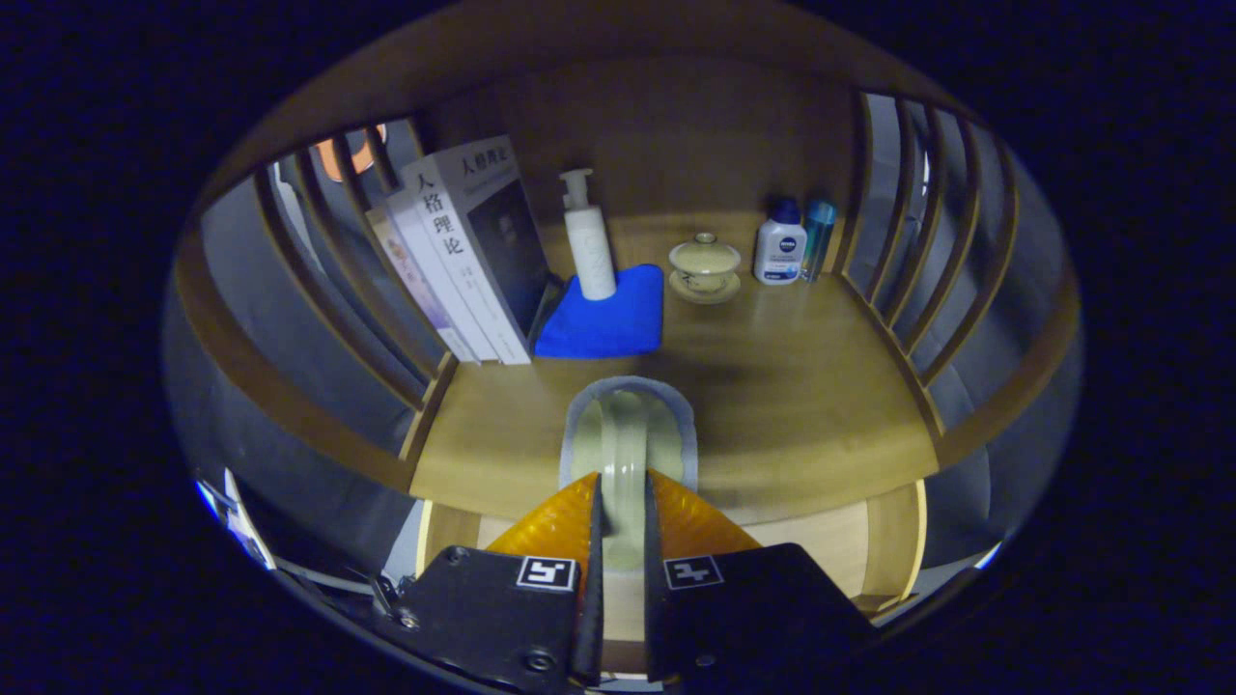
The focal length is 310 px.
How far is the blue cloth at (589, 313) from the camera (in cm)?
34.6
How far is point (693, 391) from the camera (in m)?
0.276
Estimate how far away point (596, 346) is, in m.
0.318
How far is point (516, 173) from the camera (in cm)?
27.6
